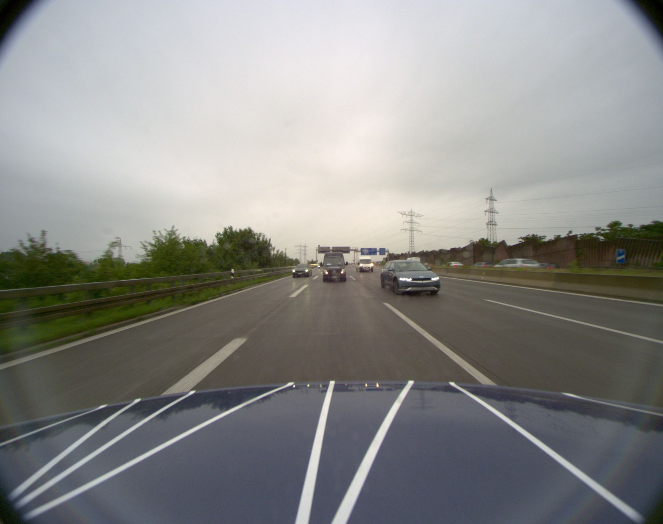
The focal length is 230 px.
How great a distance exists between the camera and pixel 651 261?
76.2ft

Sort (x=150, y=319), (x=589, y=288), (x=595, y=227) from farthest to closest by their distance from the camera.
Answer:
(x=595, y=227) → (x=589, y=288) → (x=150, y=319)

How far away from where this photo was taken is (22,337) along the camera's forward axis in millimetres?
4933

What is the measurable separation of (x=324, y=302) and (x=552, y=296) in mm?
9413

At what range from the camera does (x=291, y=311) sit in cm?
819

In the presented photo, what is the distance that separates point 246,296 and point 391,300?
7.29m

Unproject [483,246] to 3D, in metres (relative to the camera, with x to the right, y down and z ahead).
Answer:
(37.39, -4.44, 57.96)

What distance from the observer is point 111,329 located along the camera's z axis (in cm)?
616

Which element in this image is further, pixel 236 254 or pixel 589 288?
pixel 236 254

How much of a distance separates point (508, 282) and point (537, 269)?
10.0 feet

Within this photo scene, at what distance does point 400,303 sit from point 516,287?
865 centimetres

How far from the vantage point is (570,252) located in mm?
31173

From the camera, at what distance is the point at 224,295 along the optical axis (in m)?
12.4

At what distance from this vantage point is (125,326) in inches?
256

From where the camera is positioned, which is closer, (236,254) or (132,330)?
(132,330)

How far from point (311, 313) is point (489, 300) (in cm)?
700

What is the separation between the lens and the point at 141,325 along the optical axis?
6.88m

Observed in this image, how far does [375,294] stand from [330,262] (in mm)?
9677

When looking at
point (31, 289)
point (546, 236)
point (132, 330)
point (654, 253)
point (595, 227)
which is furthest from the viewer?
point (546, 236)

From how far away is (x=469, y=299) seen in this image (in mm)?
9559

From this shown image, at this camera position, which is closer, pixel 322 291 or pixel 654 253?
pixel 322 291

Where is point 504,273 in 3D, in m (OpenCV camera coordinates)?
(10.63, 0.57, 14.43)

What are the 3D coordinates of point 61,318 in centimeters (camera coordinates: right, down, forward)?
(-622, 124, 533)
